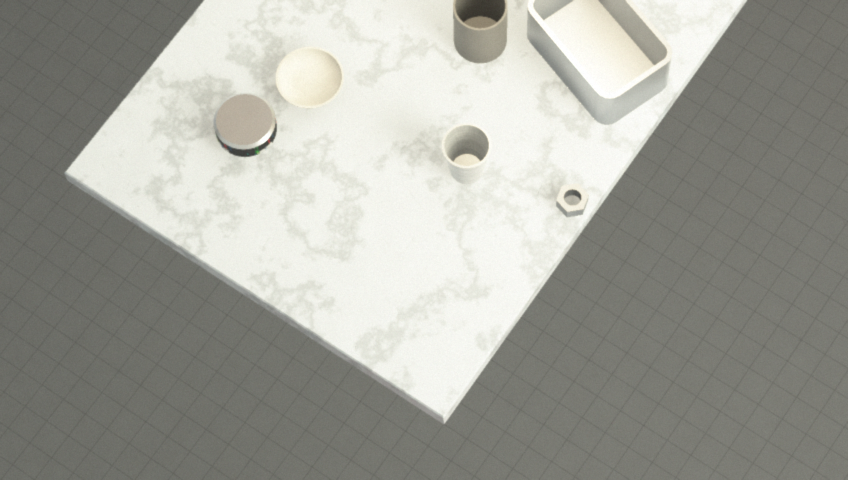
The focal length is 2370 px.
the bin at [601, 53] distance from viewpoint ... 3.30 metres.
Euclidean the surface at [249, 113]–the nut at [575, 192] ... 0.46 metres.
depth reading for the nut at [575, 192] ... 3.21 metres.
